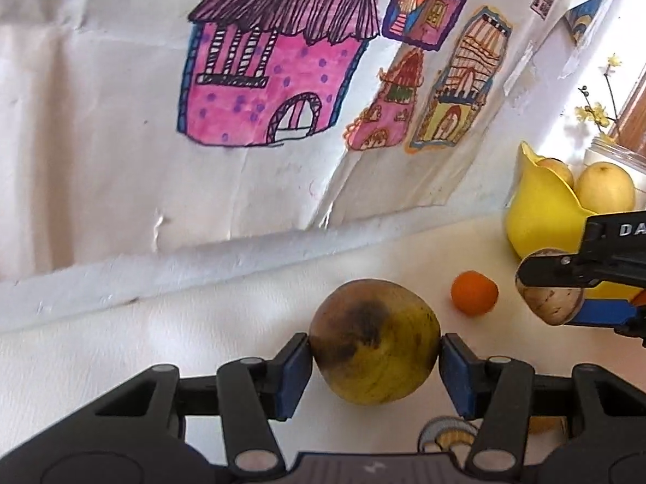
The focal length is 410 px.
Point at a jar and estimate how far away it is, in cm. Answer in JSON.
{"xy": [642, 171], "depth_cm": 31.8}
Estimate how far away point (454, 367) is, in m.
0.116
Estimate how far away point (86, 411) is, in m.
0.063
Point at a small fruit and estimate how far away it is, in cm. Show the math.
Pixel: (473, 291)
Endpoints: (461, 311), (485, 276)
Size in pixels = sqrt((485 - 461)^2 + (311 - 276)^2) = 42 px
Actual size ≈ 2.9 cm
Distance from the camera = focal length * actual size / size in pixels = 410 * 2.9 / 42 = 28.3 cm
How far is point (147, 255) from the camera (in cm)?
14.0
